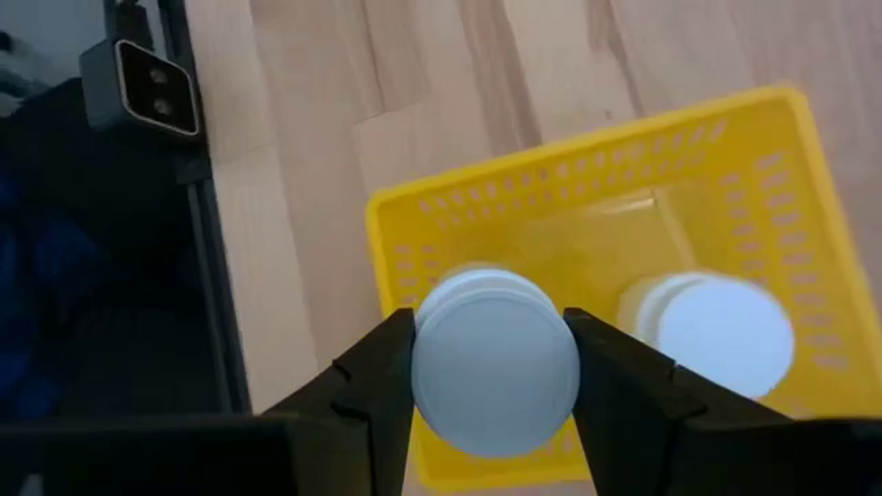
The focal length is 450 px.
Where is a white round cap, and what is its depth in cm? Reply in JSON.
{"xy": [494, 367], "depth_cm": 9.7}
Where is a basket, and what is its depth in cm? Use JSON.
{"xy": [691, 190], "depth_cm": 19.6}
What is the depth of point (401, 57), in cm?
23.5
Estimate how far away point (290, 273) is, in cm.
24.4
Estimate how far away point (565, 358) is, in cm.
9.5
